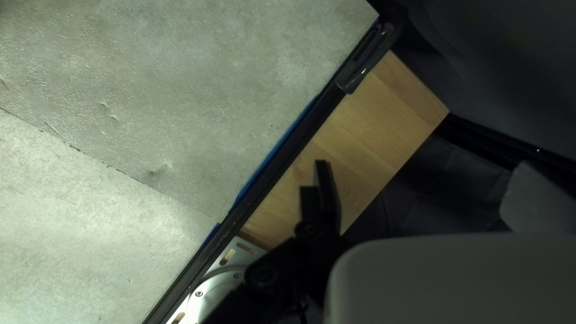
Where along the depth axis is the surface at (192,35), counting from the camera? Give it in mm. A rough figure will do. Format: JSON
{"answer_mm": 317}
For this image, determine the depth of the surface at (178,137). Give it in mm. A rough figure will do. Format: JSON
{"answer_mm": 351}
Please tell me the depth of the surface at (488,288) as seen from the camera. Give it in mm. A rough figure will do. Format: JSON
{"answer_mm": 68}
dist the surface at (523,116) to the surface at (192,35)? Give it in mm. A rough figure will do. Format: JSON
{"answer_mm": 342}
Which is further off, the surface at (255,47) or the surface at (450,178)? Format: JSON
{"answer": "surface at (450,178)"}
